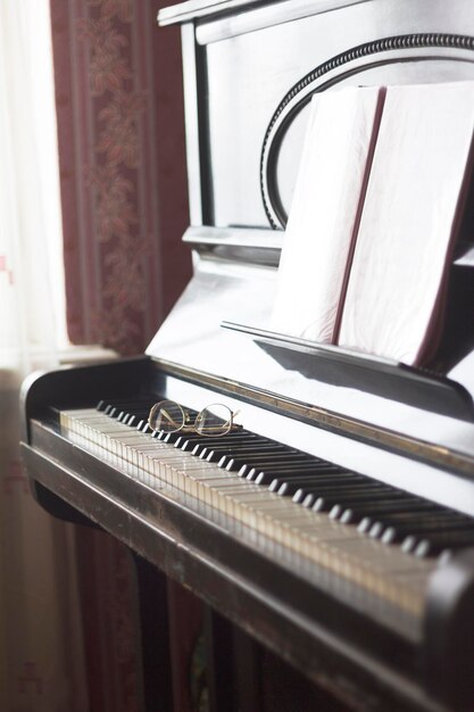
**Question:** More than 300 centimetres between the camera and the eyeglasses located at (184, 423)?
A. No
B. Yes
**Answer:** A

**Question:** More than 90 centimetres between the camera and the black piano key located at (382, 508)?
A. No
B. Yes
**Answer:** B

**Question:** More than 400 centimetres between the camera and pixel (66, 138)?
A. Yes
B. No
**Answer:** B

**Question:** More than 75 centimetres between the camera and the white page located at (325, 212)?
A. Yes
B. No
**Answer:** A

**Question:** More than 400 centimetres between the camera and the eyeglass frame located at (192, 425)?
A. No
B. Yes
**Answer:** A

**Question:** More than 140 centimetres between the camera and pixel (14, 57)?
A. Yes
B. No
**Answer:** A

